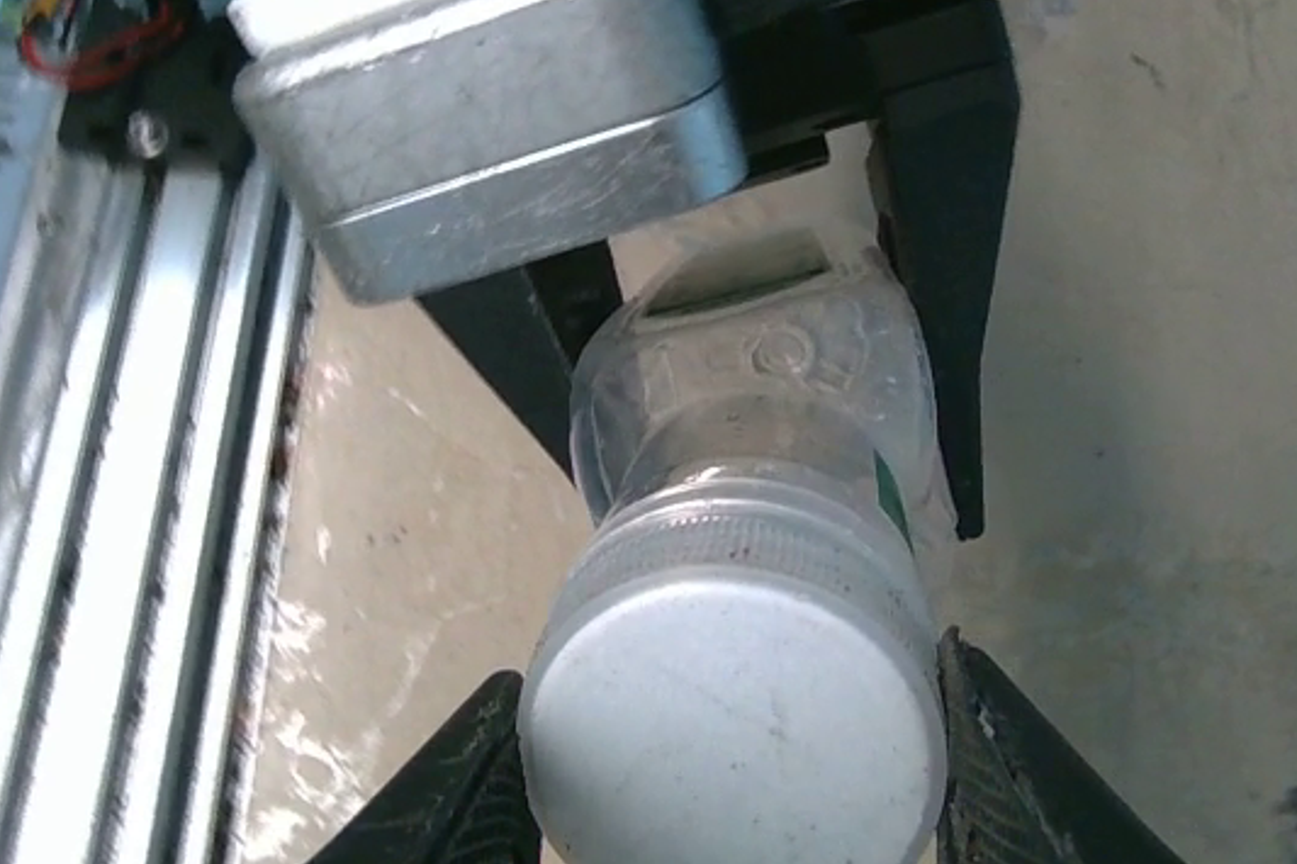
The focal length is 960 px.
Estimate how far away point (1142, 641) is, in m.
0.37
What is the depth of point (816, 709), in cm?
7.9
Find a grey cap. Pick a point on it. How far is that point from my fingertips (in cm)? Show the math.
Where the fingertips would meet: at (737, 706), depth ≈ 9.6 cm
Grey cap: at (736, 758), depth ≈ 8.1 cm
Ahead = object depth - fingertip depth = 8.1 - 9.6 = -1.5 cm
Right of the fingertips ≈ 0.0 cm
Down from the fingertips ≈ -0.1 cm
Straight-line distance = √(ahead² + right² + down²) = √((-1.5)² + 0.0² + (-0.1)²) = 1.5 cm
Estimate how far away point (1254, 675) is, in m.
0.37
